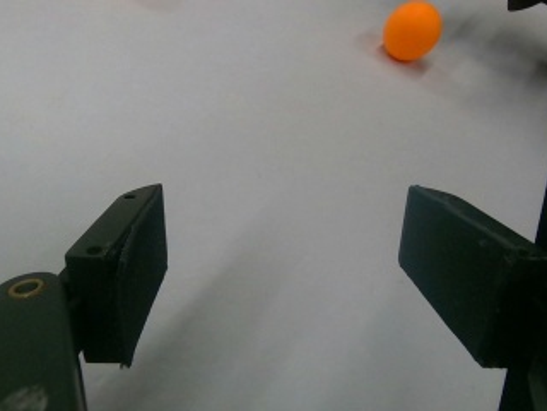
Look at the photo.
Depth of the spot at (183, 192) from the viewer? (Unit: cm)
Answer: 16.8 cm.
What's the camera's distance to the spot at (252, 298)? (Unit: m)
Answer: 0.146 m.
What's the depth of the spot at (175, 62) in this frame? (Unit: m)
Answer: 0.224 m.
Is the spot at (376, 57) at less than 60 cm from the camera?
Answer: Yep.
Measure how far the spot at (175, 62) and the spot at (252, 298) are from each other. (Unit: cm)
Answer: 15.6 cm.
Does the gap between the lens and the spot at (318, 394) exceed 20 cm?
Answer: Nope.
